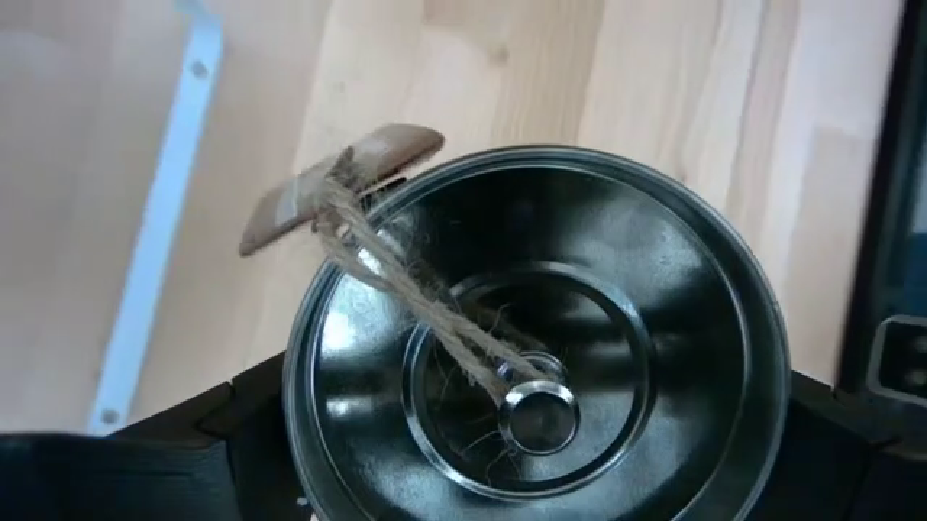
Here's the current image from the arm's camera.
1. move needed by the fingertips to reach the short silver tin located at x=536, y=333, gripper frame
Answer in centimetres.
0.3 cm to the right, 1.4 cm up and 1.9 cm back
